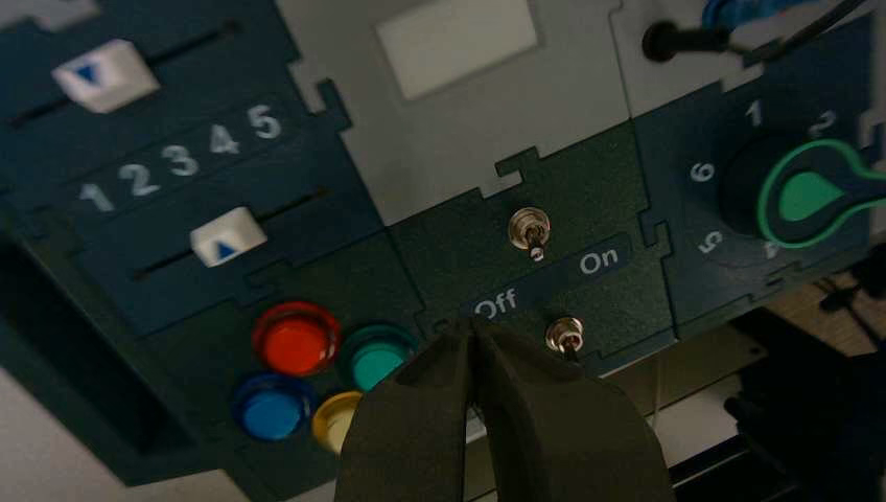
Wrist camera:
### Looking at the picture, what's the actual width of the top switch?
1.5 cm

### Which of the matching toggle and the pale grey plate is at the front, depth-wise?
the pale grey plate

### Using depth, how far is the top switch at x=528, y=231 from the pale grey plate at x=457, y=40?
7.1 cm

